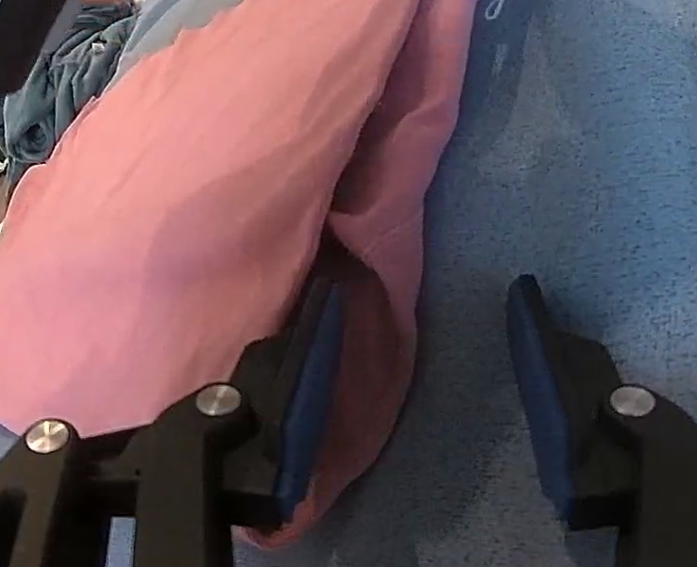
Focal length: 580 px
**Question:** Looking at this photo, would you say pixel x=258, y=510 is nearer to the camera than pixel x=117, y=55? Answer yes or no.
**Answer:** yes

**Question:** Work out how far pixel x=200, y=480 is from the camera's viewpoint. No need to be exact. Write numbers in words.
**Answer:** three inches

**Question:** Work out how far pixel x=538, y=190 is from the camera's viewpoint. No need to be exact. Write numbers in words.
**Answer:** five inches

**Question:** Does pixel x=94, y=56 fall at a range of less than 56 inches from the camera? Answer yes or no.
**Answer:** yes

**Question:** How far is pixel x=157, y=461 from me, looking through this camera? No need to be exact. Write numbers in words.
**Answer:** three inches

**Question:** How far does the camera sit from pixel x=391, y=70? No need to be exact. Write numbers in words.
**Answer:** six inches

